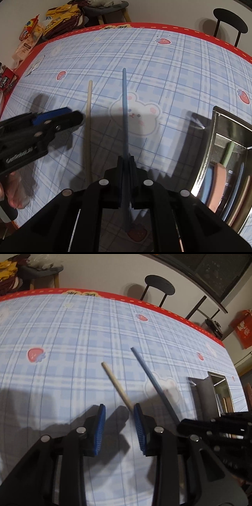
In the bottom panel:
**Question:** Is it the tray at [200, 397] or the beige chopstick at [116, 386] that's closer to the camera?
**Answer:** beige chopstick

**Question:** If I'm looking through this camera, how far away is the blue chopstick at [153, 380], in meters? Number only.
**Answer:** 0.172

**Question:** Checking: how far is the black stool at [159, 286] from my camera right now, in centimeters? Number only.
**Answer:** 66.3

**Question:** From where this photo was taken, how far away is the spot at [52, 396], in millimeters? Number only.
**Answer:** 114

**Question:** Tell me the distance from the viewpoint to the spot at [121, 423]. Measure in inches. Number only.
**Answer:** 5.1

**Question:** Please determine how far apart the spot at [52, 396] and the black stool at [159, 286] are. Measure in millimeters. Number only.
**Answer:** 965

